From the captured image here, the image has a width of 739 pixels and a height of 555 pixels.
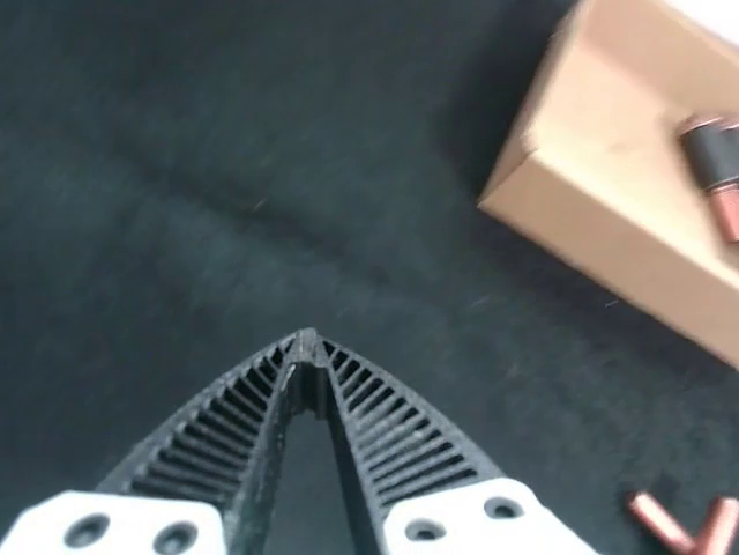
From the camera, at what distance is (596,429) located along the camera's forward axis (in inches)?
7.86

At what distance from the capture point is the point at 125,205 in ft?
0.581

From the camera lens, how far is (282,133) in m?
0.208

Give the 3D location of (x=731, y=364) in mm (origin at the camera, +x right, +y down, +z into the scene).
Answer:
(169, 43, 237)

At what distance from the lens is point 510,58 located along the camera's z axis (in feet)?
0.917

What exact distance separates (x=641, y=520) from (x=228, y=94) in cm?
22.1

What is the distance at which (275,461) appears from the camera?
4.07 inches

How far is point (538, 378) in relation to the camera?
0.658ft

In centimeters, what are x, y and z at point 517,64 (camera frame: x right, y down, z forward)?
(8.5, -10.8, 28.0)

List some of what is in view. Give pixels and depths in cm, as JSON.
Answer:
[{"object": "box", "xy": [625, 220], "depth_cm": 19.9}, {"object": "bolt", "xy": [659, 520], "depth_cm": 18.4}]

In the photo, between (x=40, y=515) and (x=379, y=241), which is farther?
(x=379, y=241)

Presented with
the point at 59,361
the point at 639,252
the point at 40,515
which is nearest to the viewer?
the point at 40,515

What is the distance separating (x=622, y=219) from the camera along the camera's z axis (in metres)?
0.199

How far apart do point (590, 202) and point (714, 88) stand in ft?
0.477

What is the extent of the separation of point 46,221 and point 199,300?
0.053 metres

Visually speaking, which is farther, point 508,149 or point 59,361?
point 508,149

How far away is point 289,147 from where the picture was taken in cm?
20.6

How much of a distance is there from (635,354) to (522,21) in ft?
0.631
